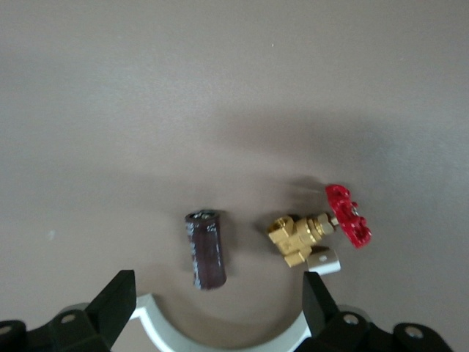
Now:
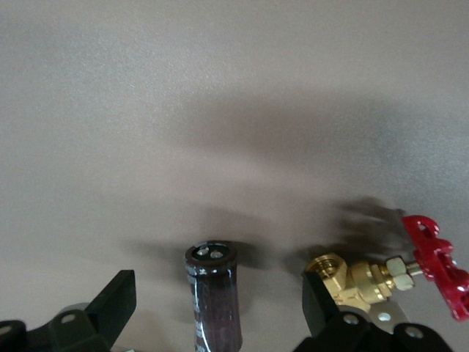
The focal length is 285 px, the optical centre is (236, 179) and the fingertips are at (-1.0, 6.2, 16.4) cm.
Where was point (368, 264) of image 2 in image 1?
[306, 219]
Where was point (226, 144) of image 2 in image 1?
[211, 142]
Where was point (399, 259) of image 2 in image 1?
[325, 214]
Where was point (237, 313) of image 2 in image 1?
[221, 257]
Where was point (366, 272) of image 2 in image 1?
[305, 225]
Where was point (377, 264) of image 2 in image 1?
[311, 219]
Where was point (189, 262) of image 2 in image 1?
[187, 221]
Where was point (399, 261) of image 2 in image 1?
[324, 215]
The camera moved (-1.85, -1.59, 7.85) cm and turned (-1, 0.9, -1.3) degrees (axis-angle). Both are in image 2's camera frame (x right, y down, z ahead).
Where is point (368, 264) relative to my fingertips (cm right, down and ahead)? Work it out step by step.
In image 1: (306, 219)
Lens distortion: small
Without the rotation = (306, 219) rotated by (1, -0.9, 1.3) degrees = (300, 215)
Disparity in x = 300 - 368 = -68 px
Pixels from centre = 300 - 236 = 64 px
Depth = (focal length * move right - pixels from centre * move ahead) / disparity = (285 * (-1.85) - 64 * 7.85) / (-68) = (-527.25 - 502.4) / (-68) = -1029.65 / (-68) = 15.1 cm
Right of the camera = (x - centre x) * depth / focal length = (368 - 236) * 15.1 / 285 = 7.0 cm
Down from the camera = (y - centre y) * depth / focal length = (264 - 179) * 15.1 / 285 = 4.5 cm
Offset = (right, down, depth) - fingertips = (7.0, 4.5, 15.1) - (-1.0, 6.2, 16.4) = (8.0, -1.7, -1.3) cm
Is that point where the fingertips would close? no
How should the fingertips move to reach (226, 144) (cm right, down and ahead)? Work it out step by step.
In image 1: (211, 142)
Lens distortion: small
Without the rotation = (211, 142) rotated by (1, -0.9, 1.3) degrees = (207, 136)
Disparity in x = 207 - 226 = -19 px
Pixels from centre = 207 - 236 = -29 px
Depth = (focal length * move right - pixels from centre * move ahead) / disparity = (285 * (-1.85) - (-29) * 7.85) / (-19) = (-527.25 - (-227.65)) / (-19) = -299.6 / (-19) = 15.8 cm
Right of the camera = (x - centre x) * depth / focal length = (226 - 236) * 15.8 / 285 = -0.6 cm
Down from the camera = (y - centre y) * depth / focal length = (144 - 179) * 15.8 / 285 = -1.9 cm
Offset = (right, down, depth) - fingertips = (-0.6, -1.9, 15.8) - (-1.0, 6.2, 16.4) = (0.4, -8.1, -0.6) cm
Is that point where the fingertips would close? no
